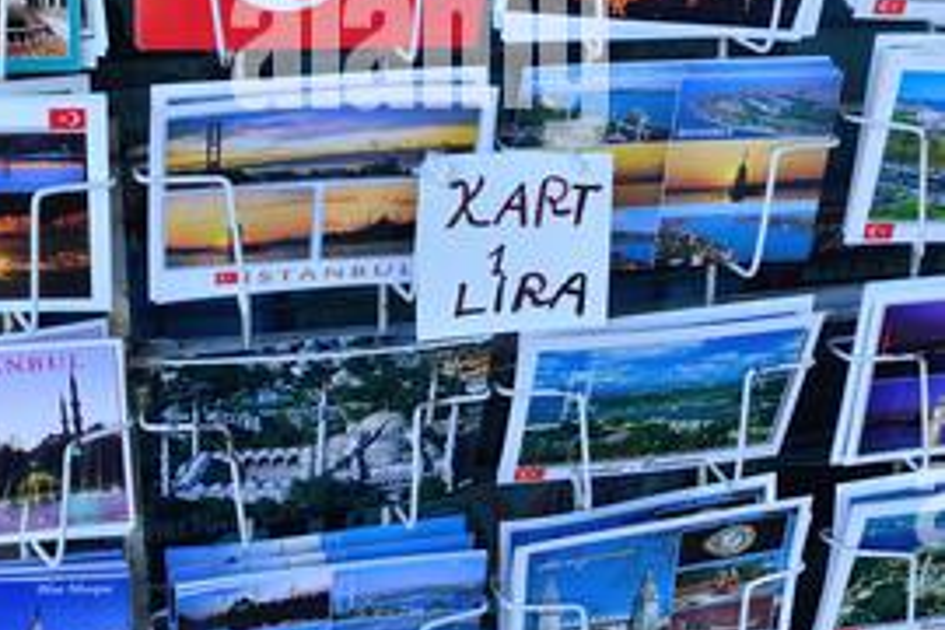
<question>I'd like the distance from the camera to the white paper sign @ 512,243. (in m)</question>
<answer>1.37</answer>
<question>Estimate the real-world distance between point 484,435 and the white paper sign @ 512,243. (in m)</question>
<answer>0.14</answer>
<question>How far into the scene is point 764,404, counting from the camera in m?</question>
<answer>1.48</answer>
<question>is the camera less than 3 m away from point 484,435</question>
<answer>yes</answer>
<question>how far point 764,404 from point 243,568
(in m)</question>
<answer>0.28</answer>
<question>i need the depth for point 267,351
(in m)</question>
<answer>1.40</answer>
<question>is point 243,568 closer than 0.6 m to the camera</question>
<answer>no</answer>
